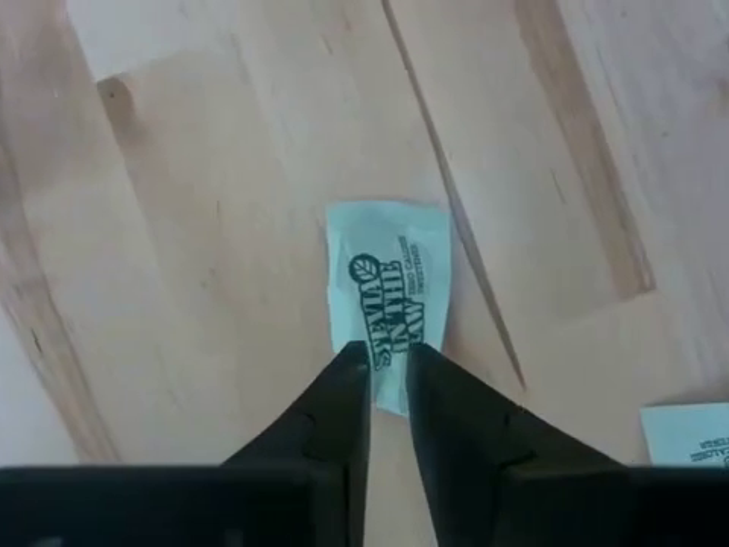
EE vertical move in image to aim at the green packet at x=389, y=236	up
forward reach from the gripper tips to the green packet at x=389, y=236	3.4 cm
